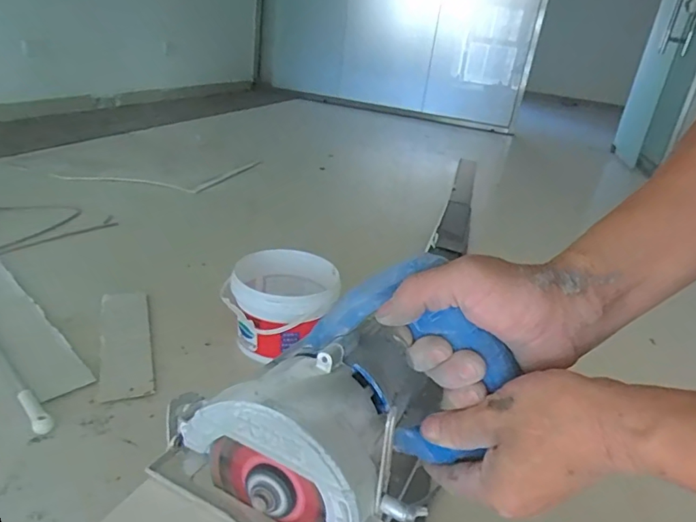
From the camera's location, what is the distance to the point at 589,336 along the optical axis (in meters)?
0.303

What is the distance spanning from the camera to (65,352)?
106.4 centimetres

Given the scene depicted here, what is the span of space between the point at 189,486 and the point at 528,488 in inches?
8.23

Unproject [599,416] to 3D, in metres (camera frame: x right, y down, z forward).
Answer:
(0.125, 0.077, 0.249)

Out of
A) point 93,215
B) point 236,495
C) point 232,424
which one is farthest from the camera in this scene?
point 93,215

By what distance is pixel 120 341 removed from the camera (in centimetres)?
104.3

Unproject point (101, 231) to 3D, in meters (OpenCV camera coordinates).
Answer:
(-0.760, -0.091, 1.554)

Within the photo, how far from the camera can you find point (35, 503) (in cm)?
70.5

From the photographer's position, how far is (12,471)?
75.3cm

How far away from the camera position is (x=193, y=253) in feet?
5.528

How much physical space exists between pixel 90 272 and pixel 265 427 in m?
1.251

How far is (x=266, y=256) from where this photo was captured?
1.146 metres

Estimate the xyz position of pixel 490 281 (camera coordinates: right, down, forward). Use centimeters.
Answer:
(8.0, 1.1, 28.4)

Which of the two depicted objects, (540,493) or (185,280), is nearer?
(540,493)

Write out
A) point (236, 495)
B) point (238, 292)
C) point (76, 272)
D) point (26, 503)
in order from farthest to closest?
point (76, 272), point (238, 292), point (26, 503), point (236, 495)

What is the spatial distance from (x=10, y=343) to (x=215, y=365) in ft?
1.374

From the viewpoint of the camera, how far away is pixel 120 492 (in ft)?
2.413

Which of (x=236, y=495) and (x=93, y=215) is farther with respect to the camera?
(x=93, y=215)

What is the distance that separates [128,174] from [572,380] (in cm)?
209.3

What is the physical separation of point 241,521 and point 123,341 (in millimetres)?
831

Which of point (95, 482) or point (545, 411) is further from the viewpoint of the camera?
point (95, 482)

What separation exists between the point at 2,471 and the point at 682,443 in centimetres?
88.1

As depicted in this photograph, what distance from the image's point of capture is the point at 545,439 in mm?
260
